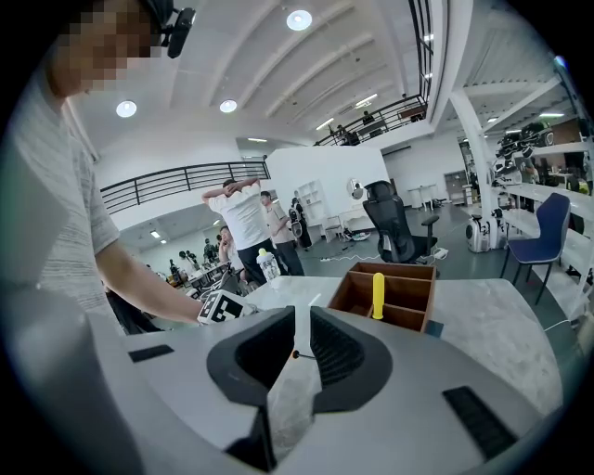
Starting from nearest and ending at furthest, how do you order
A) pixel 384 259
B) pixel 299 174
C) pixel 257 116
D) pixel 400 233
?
1. pixel 400 233
2. pixel 384 259
3. pixel 299 174
4. pixel 257 116

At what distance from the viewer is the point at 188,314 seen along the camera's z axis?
0.741 feet

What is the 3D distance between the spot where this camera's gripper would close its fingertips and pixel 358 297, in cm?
29.6

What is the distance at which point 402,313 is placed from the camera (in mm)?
193

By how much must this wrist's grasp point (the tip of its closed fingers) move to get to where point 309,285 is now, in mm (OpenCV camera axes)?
(55, 185, 583)

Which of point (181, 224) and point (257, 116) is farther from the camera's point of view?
point (257, 116)

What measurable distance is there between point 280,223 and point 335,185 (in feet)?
7.96

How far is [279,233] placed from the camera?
7.384 feet

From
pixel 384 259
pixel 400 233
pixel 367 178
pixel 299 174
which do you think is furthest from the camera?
pixel 299 174

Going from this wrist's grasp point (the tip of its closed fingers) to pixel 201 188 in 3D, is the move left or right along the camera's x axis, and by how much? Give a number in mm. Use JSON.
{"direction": "left", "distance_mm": 2931}

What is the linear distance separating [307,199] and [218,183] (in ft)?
9.69

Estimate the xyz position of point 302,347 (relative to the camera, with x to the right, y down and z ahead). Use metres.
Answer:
(0.006, 0.321, 0.352)

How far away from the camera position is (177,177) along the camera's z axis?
10.254ft

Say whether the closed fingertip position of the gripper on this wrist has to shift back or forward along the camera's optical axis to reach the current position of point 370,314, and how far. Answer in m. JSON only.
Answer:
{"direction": "forward", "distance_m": 0.116}

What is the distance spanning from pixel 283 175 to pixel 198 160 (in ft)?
9.58

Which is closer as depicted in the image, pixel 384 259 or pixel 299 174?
pixel 384 259

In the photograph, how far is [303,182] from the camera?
4371 mm

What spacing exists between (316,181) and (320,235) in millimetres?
1762

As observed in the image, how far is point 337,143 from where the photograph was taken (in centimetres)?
487.3

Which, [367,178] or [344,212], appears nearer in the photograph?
[367,178]

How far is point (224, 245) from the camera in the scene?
2087 mm

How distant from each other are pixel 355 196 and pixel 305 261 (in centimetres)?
218.1

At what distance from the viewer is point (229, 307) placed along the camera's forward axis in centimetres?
23.5

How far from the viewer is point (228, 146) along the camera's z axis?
4246 millimetres

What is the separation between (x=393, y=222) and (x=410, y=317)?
1186 millimetres

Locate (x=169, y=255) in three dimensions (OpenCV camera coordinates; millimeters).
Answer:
(-4843, 641, 4073)

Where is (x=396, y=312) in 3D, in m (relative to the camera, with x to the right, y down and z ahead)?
(0.169, 0.129, 0.200)
